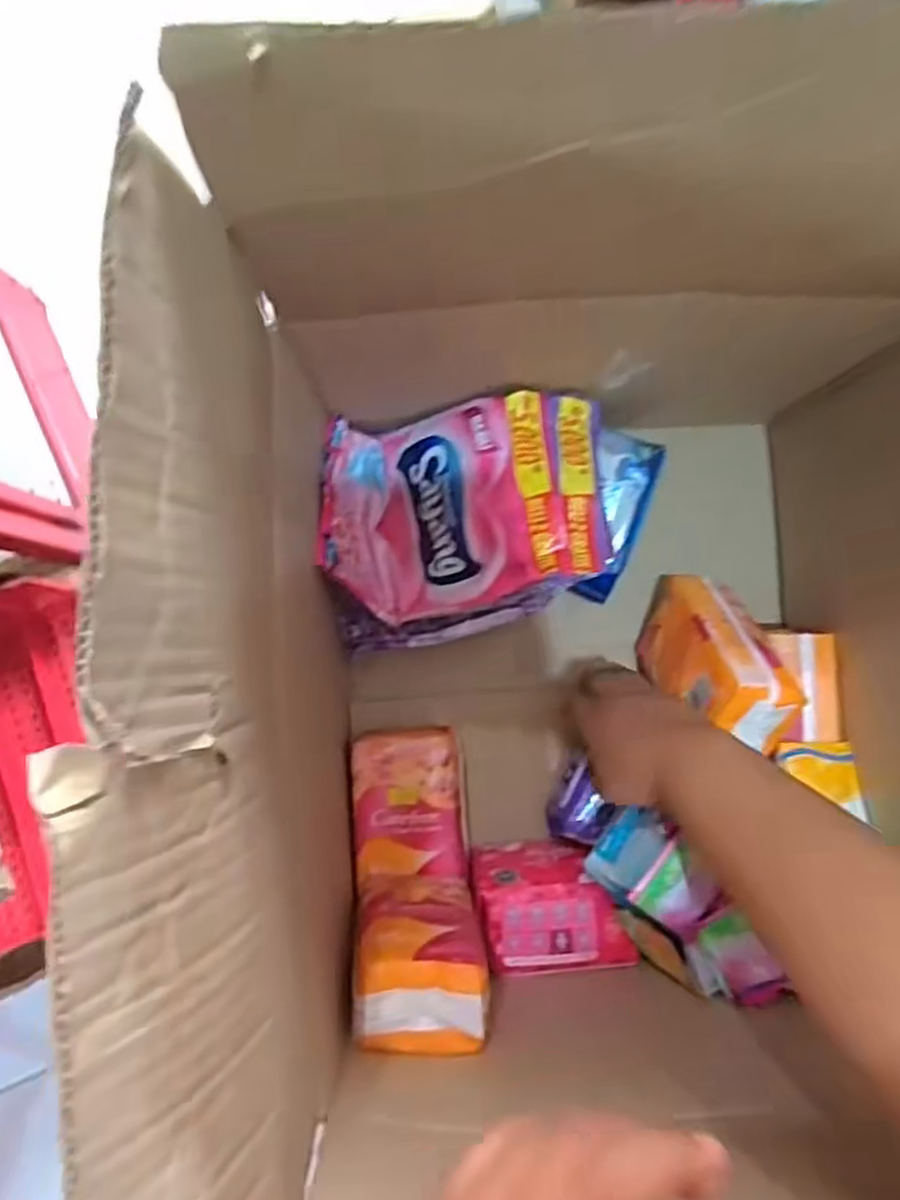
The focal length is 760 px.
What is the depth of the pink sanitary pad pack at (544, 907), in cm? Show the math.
Edges: (474, 851), (637, 960)
Real span ≈ 14.6 cm
Span in the image = √((637 − 474)² + (960 − 851)²) = 196 px
Distance = focal length × real span / span in the image = 760 × 14.6 / 196 = 56.6 cm
